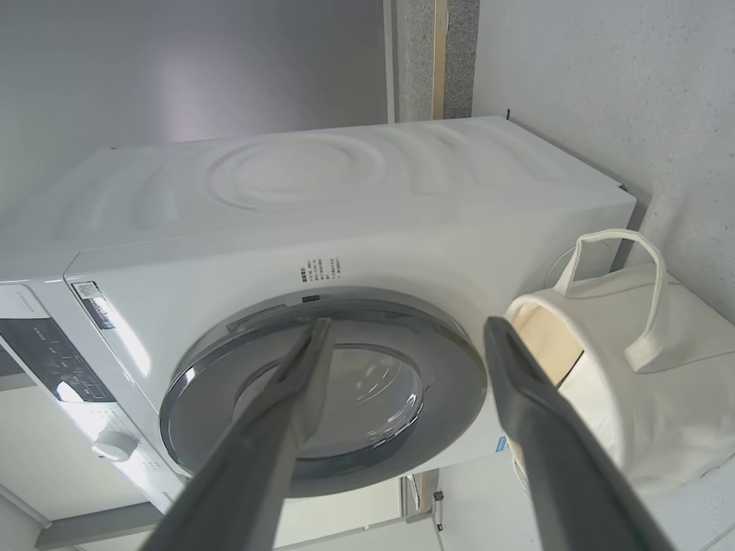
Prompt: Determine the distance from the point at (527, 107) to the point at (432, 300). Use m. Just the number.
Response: 0.515

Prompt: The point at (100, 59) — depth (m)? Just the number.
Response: 1.077

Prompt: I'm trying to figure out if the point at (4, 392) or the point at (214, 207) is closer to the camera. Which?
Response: point at (214, 207)

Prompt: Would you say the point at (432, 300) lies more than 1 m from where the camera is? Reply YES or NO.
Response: NO

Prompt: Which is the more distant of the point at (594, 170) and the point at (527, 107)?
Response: point at (527, 107)

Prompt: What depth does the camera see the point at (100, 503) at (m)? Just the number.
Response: 1.902

